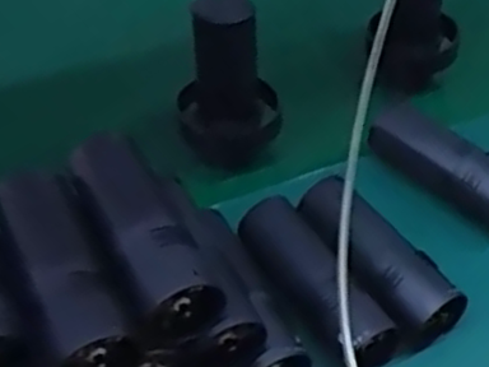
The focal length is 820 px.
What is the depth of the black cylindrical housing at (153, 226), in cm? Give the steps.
Edges: (95, 135), (196, 331)
True size ≈ 15.1 cm
Apparent size = √((196 − 95)² + (331 − 135)²) = 220 px
Distance = focal length × true size ÷ apparent size = 820 × 15.1 ÷ 220 = 56.3 cm
